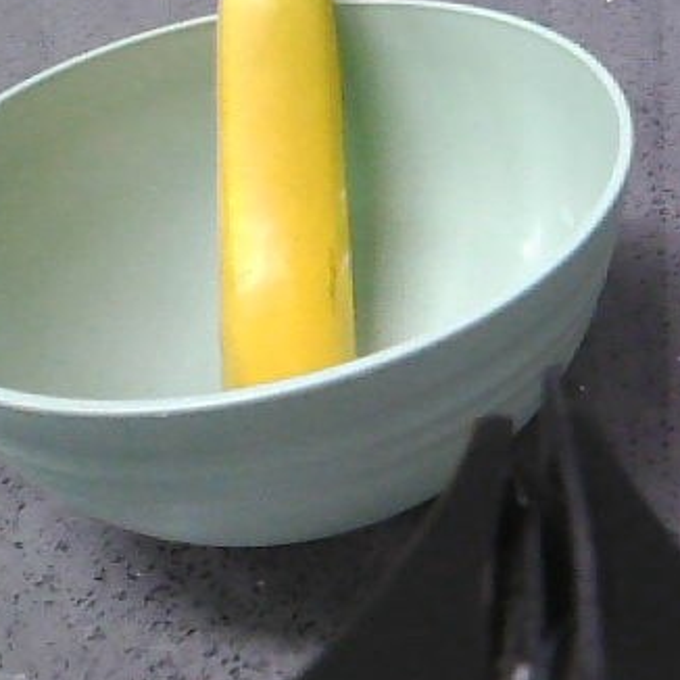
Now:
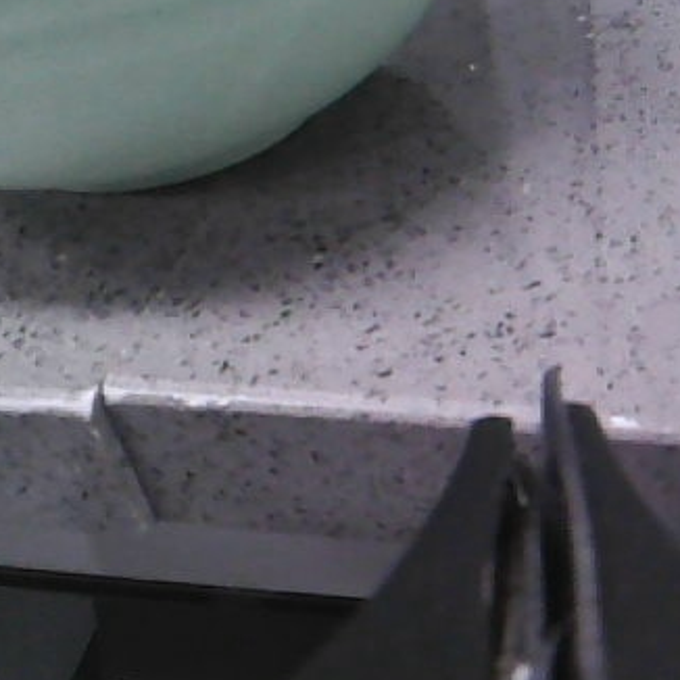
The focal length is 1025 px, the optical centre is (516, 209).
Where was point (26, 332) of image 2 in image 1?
[239, 661]
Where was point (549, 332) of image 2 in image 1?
out of view
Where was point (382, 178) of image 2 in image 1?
hidden
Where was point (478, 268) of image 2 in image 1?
hidden
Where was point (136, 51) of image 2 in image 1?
[348, 491]
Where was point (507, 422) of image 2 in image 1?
on the gripper
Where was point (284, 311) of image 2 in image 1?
hidden
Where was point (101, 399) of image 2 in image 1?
out of view
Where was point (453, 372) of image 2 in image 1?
out of view
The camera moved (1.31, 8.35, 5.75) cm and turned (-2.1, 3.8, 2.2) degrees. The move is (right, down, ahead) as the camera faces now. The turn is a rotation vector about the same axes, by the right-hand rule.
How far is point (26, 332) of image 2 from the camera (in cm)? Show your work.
Same point in image 1: (239, 661)
Lens distortion: small
Without the rotation = (239, 661) rotated by (2.1, -3.8, -2.2) degrees = (187, 637)
Parallax in y = 637 - 332 = 305 px
Pixels from centre = 637 - 209 = 428 px
Depth = (focal length · move down - pixels from centre · move ahead) / parallax = (1025 · 8.35 - 428 · 5.75) / 305 = (8558.75 - 2461) / 305 = 6097.75 / 305 = 20.0 cm
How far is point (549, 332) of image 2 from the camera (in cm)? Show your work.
Same point in image 1: out of view, so can't triangulate
Estimated depth ≈ 19.3 cm
